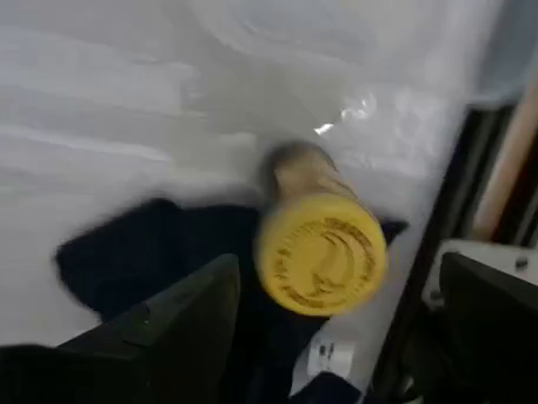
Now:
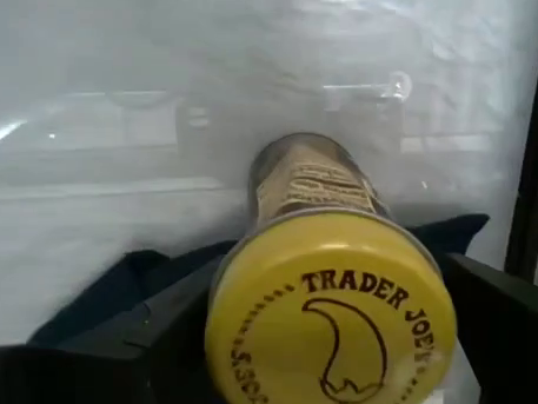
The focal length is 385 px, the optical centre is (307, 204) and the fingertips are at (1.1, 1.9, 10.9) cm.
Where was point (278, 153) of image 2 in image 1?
[295, 156]
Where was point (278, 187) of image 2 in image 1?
[303, 177]
